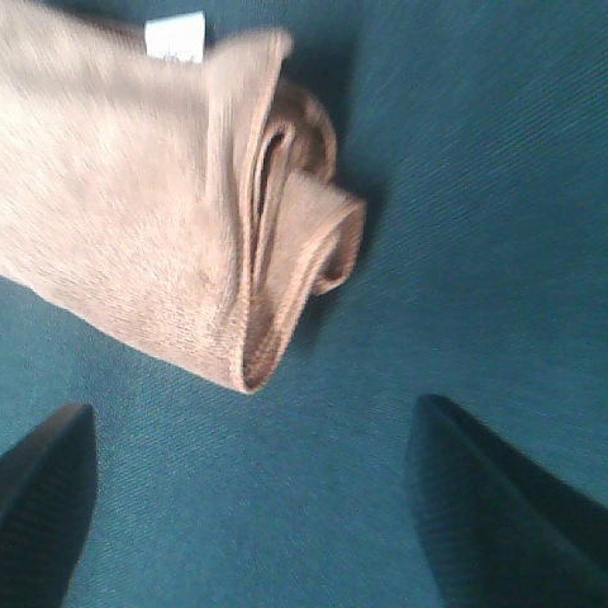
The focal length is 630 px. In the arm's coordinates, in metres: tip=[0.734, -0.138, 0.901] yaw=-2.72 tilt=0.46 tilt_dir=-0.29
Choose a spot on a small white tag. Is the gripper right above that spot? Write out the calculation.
Small white tag: at (177, 33)
Where the gripper would land: (363, 337)
Error right in the image ~ -0.077 m
Error up in the image ~ 0.123 m
Image right, in the arm's axes = (cos(yaw), sin(yaw)) = (cos(-2.72), sin(-2.72)) = (-0.912, -0.409)
Image up, in the arm's axes = (-sin(yaw), cos(yaw)) = (0.409, -0.912)
Move = error right * image right + error up * image up = -0.077 * (-0.912, -0.409) + 0.123 * (0.409, -0.912) = (0.121, -0.081) m
New position = tip + move = (0.734, -0.138) + (0.121, -0.081) = (0.855, -0.219) m
Length of the move = sqrt(0.121**2 + (-0.081)**2) = 0.146 m
Lined up (within 0.02 m)? 0.146 >= 0.02, so no
